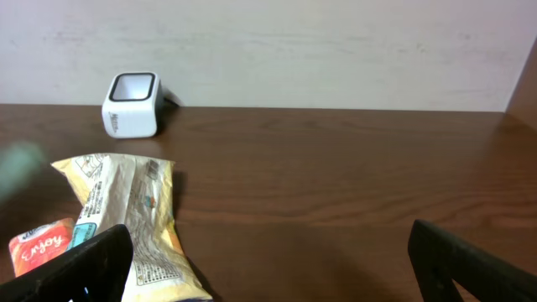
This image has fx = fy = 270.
distance left right from fingers to the orange-red packet at <39, 244> in cm? left 19.9 centimeters
Please say whether the barcode at <152, 164> lies to the right of the robot's hand. no
How far forward until the jaws are level with the orange-red packet at <39, 244> in cm? 10.7 centimeters
How far forward of the tool tip is the barcode at <152, 164>, along the tool axis in cm? 21.3 centimeters
